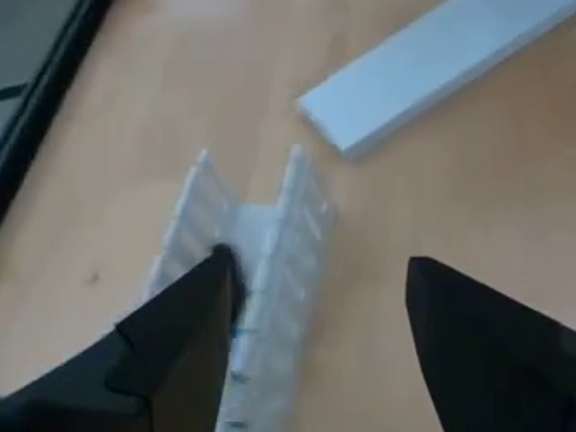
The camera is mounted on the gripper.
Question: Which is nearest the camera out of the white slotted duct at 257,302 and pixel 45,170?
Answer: the white slotted duct at 257,302

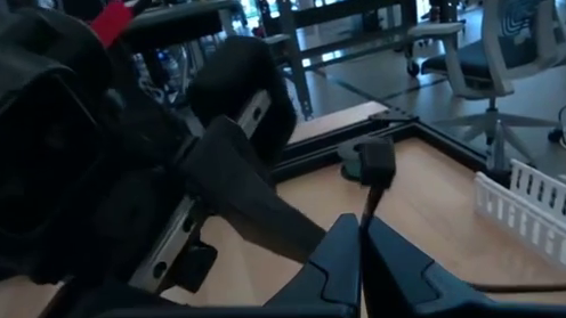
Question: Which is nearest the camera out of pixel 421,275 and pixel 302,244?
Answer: pixel 421,275

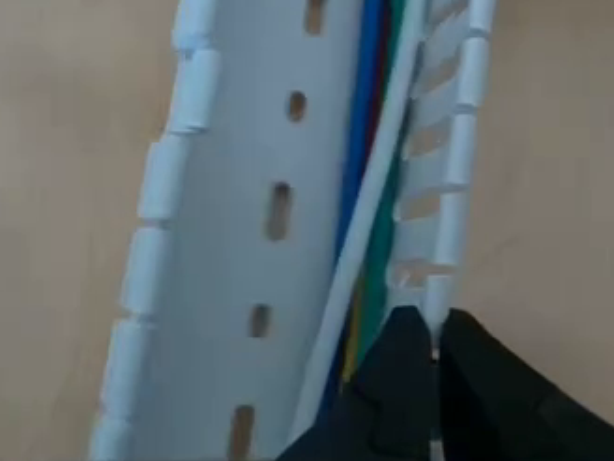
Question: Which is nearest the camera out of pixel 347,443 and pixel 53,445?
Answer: pixel 347,443

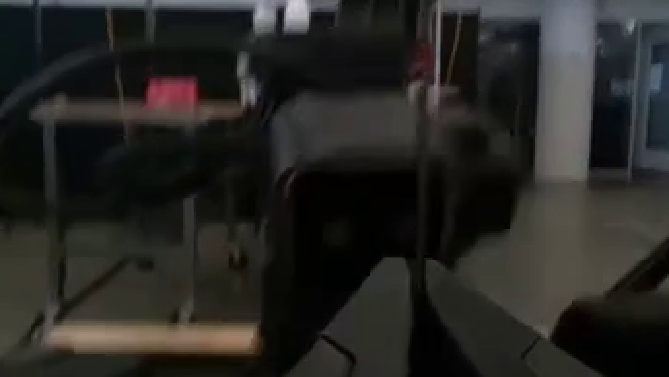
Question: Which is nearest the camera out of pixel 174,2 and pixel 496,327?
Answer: pixel 496,327

